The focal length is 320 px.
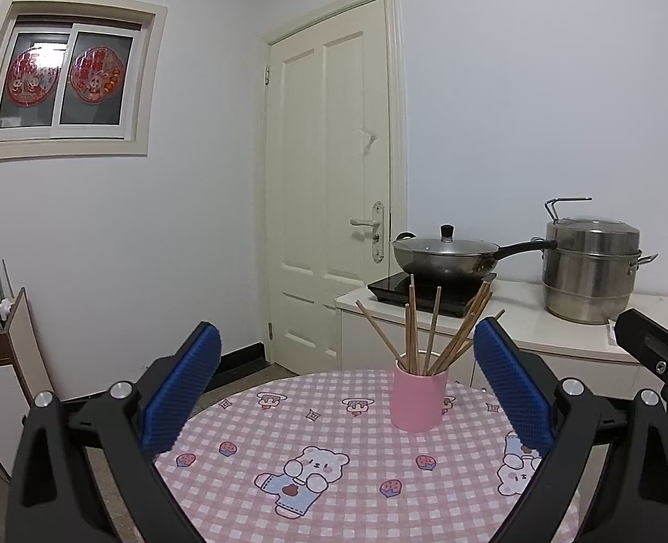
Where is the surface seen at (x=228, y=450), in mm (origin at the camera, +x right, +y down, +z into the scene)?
(-152, 262, 391)

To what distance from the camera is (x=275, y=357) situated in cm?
199.8

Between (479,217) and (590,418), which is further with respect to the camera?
(479,217)

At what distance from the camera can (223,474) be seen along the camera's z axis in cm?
34.2

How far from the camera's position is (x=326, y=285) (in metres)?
1.581

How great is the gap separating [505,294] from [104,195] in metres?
1.684

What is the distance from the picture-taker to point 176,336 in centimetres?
158.6

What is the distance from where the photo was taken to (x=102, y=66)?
3.442 feet

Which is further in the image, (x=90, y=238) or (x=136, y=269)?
(x=136, y=269)

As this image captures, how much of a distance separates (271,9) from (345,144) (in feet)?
4.003

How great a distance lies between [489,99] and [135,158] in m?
1.574

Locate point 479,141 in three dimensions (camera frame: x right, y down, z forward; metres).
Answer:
(0.512, -0.446, 0.965)

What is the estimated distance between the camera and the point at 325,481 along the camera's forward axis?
0.346 metres

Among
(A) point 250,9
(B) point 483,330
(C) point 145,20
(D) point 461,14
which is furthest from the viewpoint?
(A) point 250,9

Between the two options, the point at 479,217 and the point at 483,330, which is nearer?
the point at 483,330

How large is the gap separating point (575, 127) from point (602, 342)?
27.57 inches

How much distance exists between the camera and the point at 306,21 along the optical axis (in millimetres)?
1342

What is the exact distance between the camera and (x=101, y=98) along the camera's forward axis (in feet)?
3.630

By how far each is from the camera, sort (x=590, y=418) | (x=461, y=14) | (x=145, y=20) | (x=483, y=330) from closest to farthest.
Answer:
(x=590, y=418)
(x=483, y=330)
(x=461, y=14)
(x=145, y=20)

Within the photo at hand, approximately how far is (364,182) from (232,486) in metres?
1.218

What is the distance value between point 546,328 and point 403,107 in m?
0.967

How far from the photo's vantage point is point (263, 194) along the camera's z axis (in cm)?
178.9

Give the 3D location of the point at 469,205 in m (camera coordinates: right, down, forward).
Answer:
(0.482, -0.226, 1.044)
